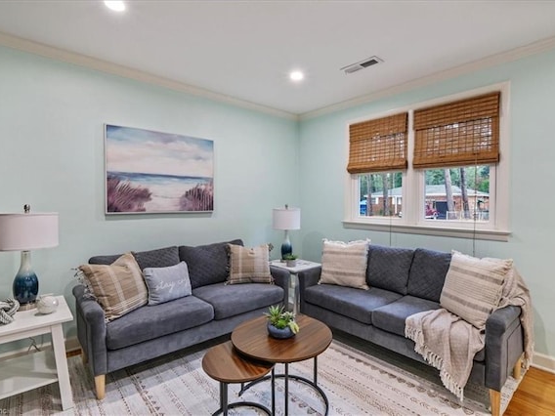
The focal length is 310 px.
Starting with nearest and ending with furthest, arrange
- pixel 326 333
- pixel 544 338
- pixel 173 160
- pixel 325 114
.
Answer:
pixel 326 333, pixel 544 338, pixel 173 160, pixel 325 114

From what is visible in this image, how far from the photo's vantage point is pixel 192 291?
301cm

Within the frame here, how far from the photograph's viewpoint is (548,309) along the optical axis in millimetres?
2449

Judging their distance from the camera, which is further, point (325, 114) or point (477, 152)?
point (325, 114)

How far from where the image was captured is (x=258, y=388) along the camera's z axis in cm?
226

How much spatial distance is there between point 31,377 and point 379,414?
89.5 inches

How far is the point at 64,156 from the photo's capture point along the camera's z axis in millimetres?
2776

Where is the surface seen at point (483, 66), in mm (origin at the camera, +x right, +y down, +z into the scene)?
(1866, -1280, 2759)

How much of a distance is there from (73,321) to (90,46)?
2.42 metres

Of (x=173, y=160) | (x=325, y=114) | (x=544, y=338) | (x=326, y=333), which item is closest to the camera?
(x=326, y=333)

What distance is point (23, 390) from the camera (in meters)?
1.97

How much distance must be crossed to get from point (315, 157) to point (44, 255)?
127 inches

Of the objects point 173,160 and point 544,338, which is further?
point 173,160

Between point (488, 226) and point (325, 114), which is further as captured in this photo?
point (325, 114)

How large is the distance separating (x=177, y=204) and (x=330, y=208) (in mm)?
1962

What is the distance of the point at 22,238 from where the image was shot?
2104mm

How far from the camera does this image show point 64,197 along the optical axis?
278cm

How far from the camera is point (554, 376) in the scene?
2.37 m

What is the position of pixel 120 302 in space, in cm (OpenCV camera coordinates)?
(-120, 72, 241)

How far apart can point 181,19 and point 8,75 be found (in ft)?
4.98

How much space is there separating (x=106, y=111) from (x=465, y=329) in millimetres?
3502

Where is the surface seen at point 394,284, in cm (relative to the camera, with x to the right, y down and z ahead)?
(113, 74, 297)

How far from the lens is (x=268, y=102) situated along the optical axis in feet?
13.1
